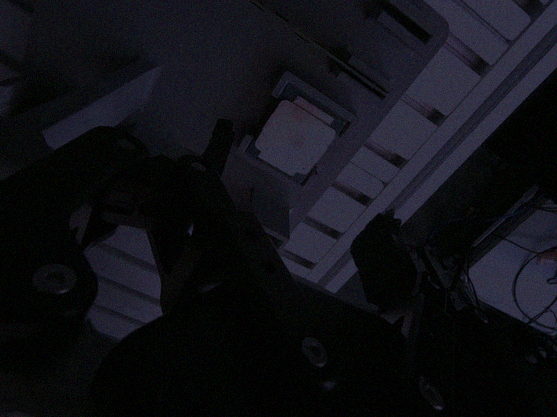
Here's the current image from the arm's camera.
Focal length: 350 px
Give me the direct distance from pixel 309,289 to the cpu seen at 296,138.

Pixel 309,289 and the cpu seen at 296,138 are 152 millimeters apart.

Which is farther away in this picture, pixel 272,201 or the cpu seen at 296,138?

Comparing pixel 272,201 with the cpu seen at 296,138, the object at greater depth is pixel 272,201.

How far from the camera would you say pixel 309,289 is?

Pixel 309,289 appears at a camera distance of 89 millimeters.

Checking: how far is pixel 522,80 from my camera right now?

Pixel 522,80 lies at roughly 225 millimeters from the camera.

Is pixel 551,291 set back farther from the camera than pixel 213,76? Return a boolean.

True

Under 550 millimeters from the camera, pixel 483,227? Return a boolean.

False

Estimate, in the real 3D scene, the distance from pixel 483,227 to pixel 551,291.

The 3D distance between pixel 483,227 and pixel 551,291 comes to 549 millimeters.

